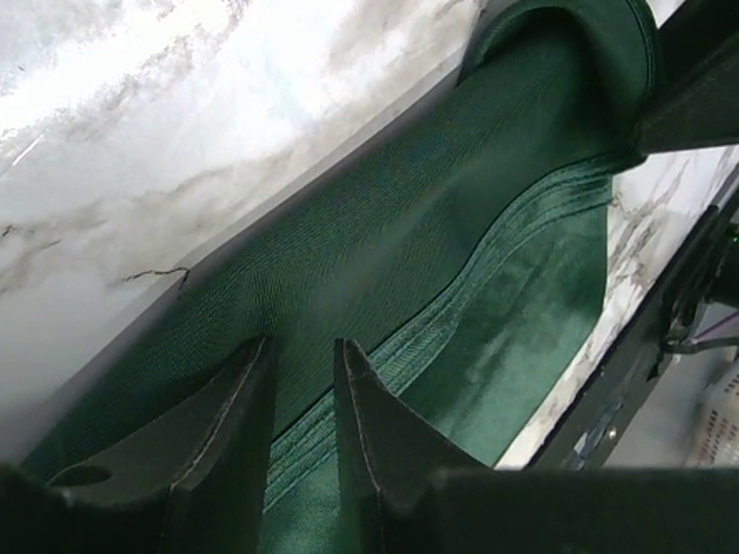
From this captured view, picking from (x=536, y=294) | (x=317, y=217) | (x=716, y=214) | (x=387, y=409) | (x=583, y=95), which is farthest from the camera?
(x=716, y=214)

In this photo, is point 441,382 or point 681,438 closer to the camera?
point 441,382

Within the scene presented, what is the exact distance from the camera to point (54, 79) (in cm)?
9.4

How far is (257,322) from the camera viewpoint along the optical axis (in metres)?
0.140

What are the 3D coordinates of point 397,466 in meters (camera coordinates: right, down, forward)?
(0.003, 0.022, 0.078)

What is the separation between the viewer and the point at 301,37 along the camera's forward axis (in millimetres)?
130

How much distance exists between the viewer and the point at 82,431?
11.5 centimetres

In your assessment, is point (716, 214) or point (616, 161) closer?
point (616, 161)

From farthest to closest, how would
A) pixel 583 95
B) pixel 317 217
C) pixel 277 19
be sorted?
pixel 583 95, pixel 317 217, pixel 277 19

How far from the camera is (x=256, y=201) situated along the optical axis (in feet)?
0.445

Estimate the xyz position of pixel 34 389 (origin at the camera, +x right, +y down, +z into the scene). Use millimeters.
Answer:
(-58, 19, 109)

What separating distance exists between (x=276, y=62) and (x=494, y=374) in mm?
166

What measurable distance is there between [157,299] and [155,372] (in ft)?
0.046

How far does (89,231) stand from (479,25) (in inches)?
4.78

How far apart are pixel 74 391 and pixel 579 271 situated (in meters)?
0.215

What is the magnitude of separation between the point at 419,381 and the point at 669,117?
109mm

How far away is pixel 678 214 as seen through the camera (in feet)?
1.425

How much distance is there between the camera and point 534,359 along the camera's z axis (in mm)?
276

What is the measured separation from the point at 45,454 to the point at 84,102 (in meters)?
0.062

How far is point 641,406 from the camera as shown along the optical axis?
1.801 ft

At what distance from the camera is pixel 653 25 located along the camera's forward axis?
19.5 cm

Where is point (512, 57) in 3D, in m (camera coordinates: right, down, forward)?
(0.040, -0.061, 0.183)

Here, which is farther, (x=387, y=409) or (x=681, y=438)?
(x=681, y=438)
